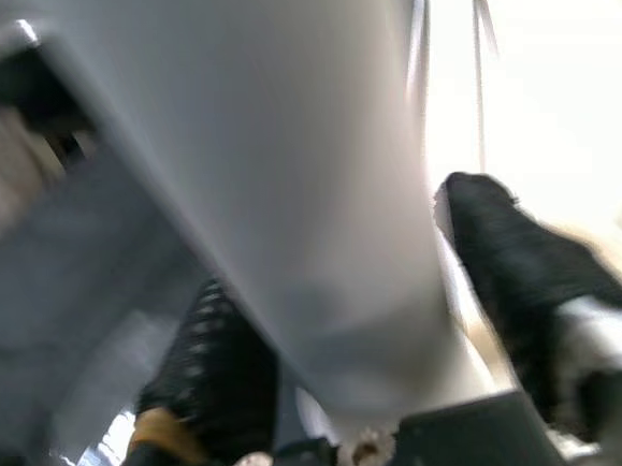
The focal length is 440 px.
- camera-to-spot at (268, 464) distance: 0.061 m
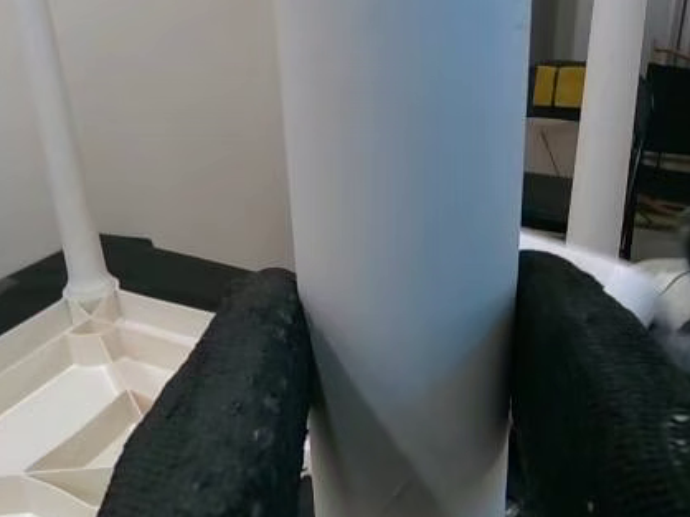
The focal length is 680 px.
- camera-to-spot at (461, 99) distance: 0.072 m
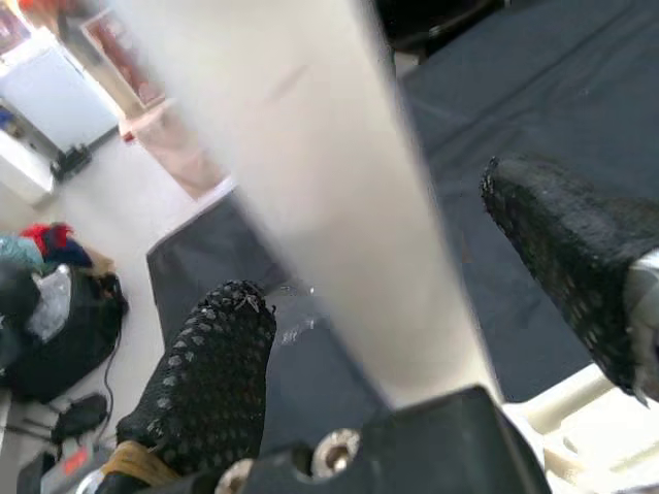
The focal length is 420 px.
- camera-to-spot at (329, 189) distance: 0.079 m
